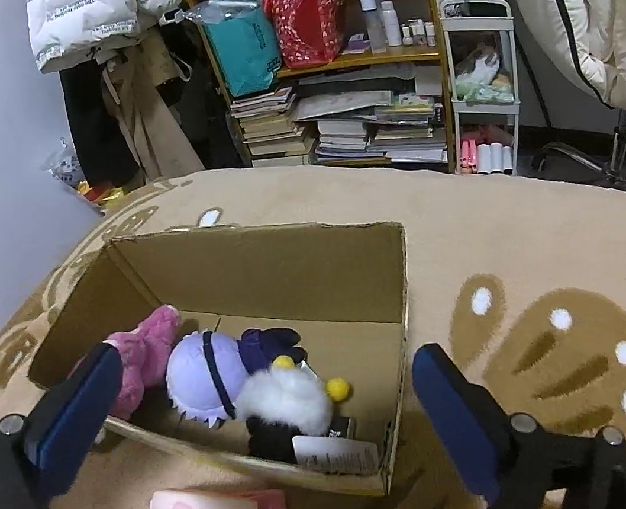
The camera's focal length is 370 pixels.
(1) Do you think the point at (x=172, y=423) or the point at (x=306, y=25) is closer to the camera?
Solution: the point at (x=172, y=423)
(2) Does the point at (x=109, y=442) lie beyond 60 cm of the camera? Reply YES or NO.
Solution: NO
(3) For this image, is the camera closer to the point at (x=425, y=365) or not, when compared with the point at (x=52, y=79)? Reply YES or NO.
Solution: YES
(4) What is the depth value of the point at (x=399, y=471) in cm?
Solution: 21.4 cm
